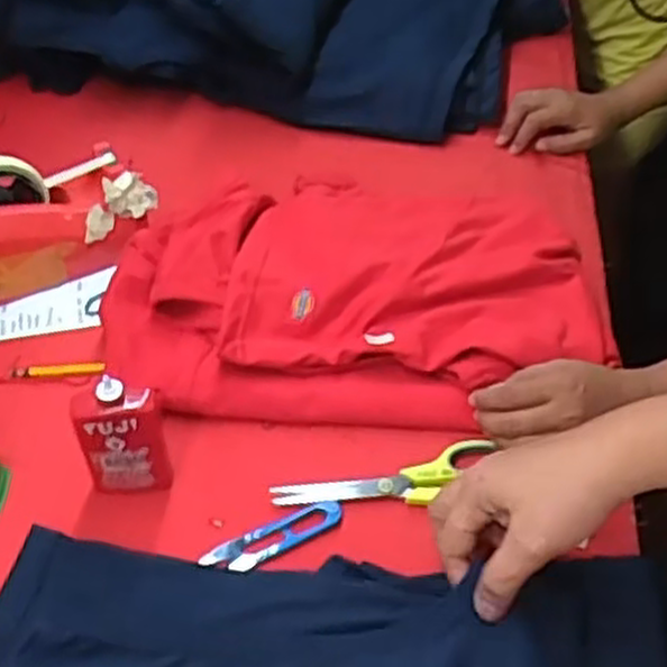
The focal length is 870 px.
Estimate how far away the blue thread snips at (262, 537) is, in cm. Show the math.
Edge pixels: (203, 566), (340, 503)
True size ≈ 10.6 cm
Size in pixels = √((340 − 203)² + (566 − 503)²) = 151 px
Distance from the camera = focal length × true size ÷ size in pixels = 870 × 10.6 ÷ 151 = 61.1 cm
